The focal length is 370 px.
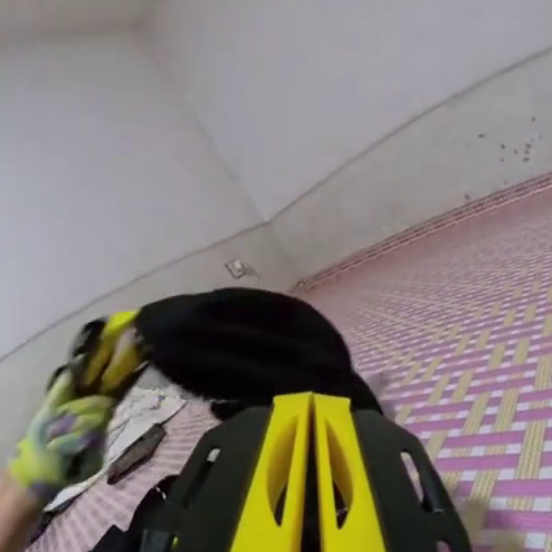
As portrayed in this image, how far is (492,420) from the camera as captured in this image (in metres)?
0.239

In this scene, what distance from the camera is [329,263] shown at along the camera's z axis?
2106 mm

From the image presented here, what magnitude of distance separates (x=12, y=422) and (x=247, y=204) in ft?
5.396

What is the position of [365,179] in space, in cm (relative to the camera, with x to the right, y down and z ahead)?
(41.5, -47.6, 175.6)

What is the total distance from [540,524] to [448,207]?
159.4 centimetres

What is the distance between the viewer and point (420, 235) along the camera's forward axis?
5.324 feet

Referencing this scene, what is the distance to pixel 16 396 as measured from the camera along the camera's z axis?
1164mm

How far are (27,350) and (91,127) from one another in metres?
1.161

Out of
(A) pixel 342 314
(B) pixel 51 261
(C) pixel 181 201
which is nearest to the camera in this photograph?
(A) pixel 342 314

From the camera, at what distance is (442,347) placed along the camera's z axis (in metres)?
0.431

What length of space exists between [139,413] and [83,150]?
4.559ft

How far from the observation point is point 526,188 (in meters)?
1.240

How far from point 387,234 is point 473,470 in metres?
1.683

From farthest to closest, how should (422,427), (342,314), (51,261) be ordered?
1. (51,261)
2. (342,314)
3. (422,427)

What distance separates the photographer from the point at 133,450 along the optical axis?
2.576 ft

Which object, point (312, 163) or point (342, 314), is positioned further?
point (312, 163)

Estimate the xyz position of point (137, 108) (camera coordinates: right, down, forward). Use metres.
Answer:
(-0.778, -0.987, 1.994)

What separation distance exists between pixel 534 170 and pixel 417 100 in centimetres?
54.6

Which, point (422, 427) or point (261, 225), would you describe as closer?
point (422, 427)

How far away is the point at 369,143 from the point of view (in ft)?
5.470

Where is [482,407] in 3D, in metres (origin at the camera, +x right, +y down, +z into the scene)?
(0.176, 0.102, 0.265)

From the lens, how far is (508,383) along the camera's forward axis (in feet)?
0.897

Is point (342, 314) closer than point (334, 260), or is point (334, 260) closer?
point (342, 314)
